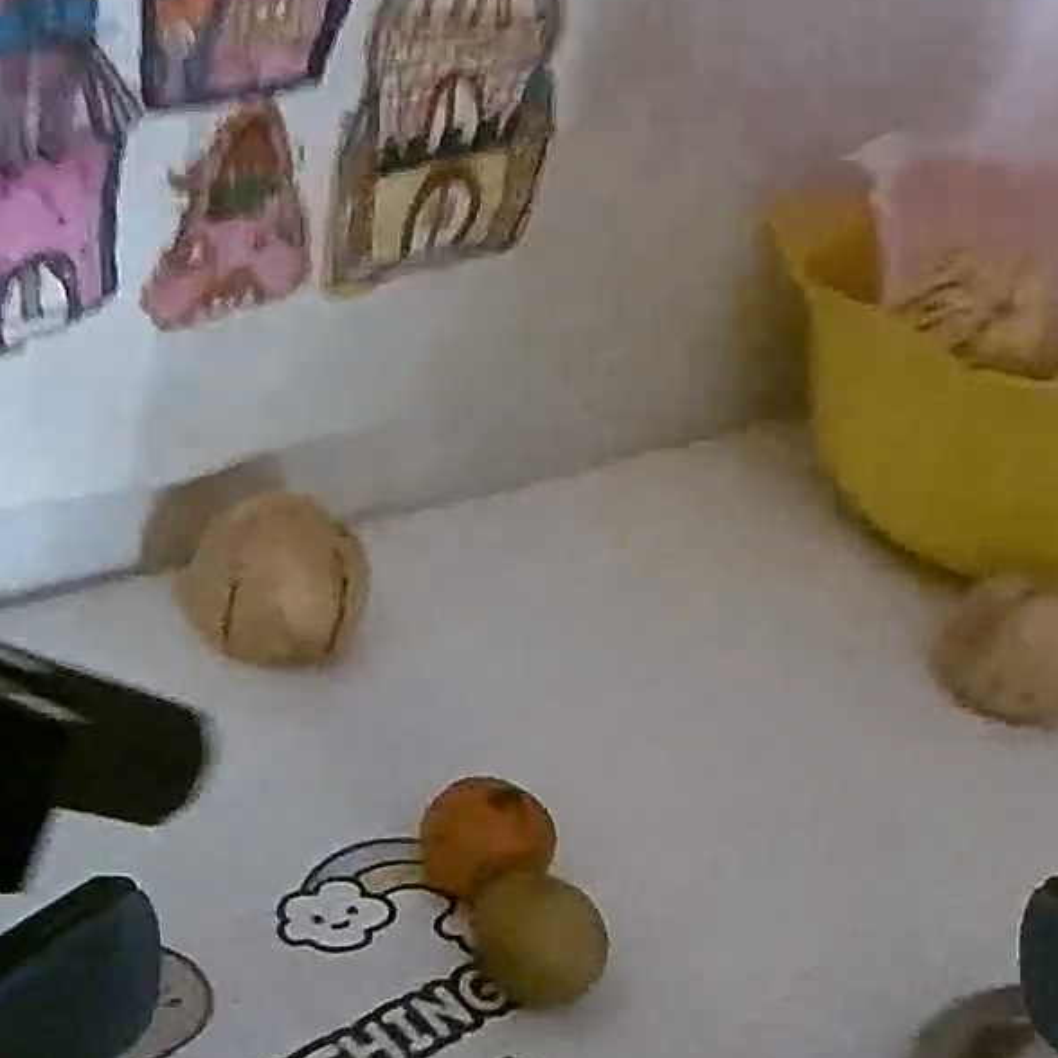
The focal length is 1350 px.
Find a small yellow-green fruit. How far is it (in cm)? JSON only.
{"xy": [538, 938], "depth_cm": 26.1}
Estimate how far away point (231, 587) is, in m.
0.33
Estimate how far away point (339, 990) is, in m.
0.26
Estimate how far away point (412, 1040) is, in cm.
25.3
